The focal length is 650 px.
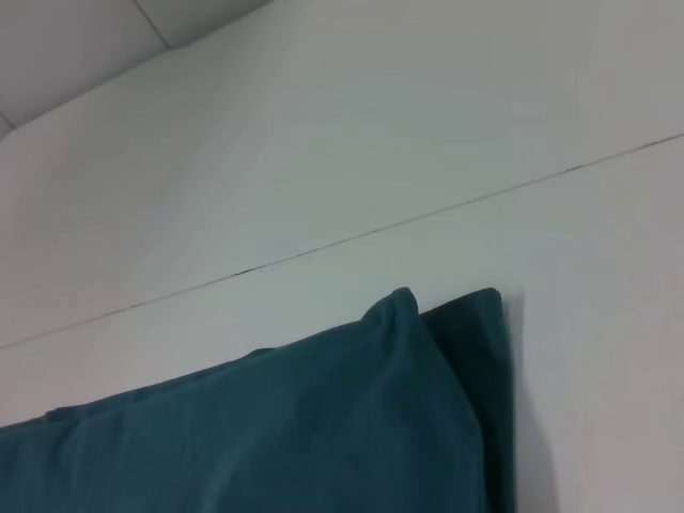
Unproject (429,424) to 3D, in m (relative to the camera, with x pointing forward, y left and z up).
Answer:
(0.293, -0.036, -0.075)

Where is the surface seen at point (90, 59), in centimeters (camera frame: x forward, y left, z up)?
(106.4, 42.0, 32.5)

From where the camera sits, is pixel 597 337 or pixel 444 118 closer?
pixel 597 337

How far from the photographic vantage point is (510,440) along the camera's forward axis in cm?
29.1

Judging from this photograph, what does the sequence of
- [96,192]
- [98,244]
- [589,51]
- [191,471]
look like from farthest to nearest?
[96,192] → [98,244] → [589,51] → [191,471]

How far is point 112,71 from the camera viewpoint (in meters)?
1.075

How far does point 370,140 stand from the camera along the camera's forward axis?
54.3cm

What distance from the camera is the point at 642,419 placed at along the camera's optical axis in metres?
0.273

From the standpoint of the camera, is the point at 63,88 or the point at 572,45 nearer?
the point at 572,45

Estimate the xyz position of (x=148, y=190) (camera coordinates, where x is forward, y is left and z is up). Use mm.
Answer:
(705, 217, 74)

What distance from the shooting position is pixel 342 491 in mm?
296

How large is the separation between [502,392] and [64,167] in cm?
78.1

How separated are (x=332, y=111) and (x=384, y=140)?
102 mm

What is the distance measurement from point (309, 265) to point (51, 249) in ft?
1.307

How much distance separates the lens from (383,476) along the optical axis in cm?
28.9

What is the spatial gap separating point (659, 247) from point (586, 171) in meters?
0.079

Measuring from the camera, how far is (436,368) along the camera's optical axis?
1.023 feet

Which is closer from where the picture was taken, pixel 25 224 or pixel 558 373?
pixel 558 373

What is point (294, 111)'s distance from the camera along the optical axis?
0.656 meters

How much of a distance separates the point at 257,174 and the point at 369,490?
1.233 ft

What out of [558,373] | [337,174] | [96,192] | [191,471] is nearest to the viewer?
[558,373]

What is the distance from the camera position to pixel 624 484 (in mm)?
259

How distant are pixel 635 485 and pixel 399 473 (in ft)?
0.312
